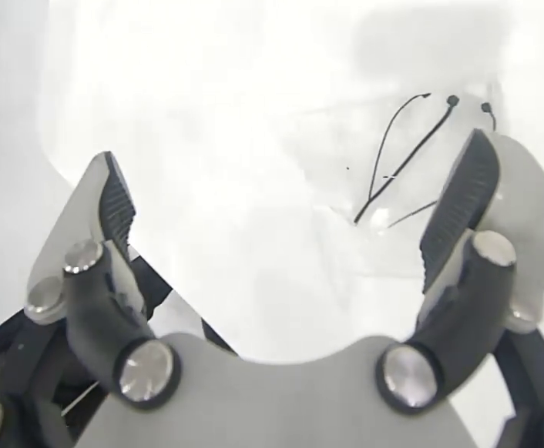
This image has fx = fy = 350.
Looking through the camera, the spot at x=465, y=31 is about 0.144 m away.
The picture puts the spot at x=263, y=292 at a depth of 0.290 m.
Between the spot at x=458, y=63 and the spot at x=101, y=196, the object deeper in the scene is the spot at x=458, y=63.
